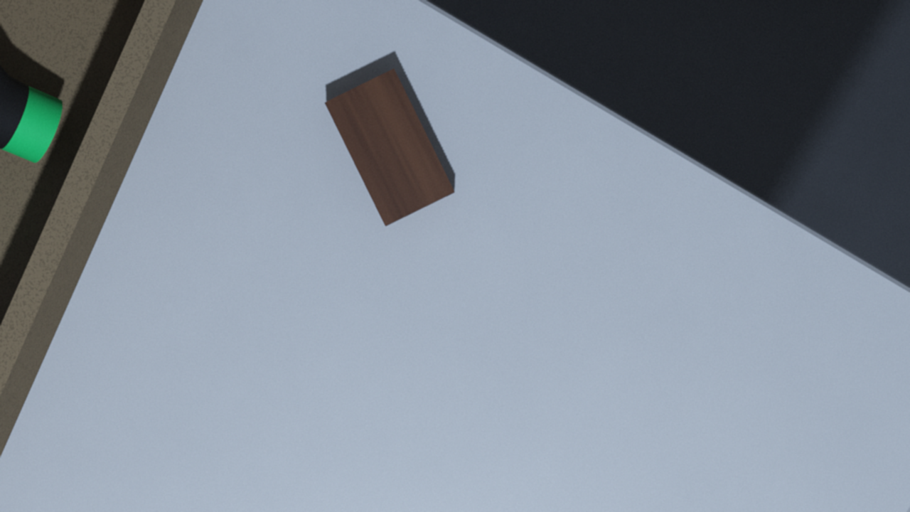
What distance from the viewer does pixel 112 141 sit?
1.005m

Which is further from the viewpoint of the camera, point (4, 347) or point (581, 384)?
point (581, 384)

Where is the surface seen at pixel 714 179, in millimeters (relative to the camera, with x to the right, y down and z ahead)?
(116, -34, 1080)

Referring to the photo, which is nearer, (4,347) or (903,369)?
(4,347)

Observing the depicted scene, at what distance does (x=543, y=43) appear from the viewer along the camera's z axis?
2.006 m

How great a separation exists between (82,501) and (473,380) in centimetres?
18.2

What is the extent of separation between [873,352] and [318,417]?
249mm

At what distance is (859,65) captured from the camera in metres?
2.006

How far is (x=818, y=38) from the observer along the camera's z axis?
6.580ft

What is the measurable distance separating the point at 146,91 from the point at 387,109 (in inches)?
4.16

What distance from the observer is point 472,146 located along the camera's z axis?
108.0cm

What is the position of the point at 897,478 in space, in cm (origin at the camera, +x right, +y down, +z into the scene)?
(19.7, 9.9, 107.9)

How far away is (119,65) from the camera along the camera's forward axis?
100.5 cm

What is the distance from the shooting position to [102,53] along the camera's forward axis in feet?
3.533

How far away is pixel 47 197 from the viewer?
107.7 cm

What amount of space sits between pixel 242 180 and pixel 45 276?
114mm

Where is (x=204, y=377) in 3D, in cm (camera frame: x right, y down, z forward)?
(-11.2, 5.4, 107.9)

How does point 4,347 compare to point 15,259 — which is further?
point 15,259

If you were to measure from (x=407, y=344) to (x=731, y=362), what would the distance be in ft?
0.473

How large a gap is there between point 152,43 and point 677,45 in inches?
41.38

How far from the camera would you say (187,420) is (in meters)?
1.079
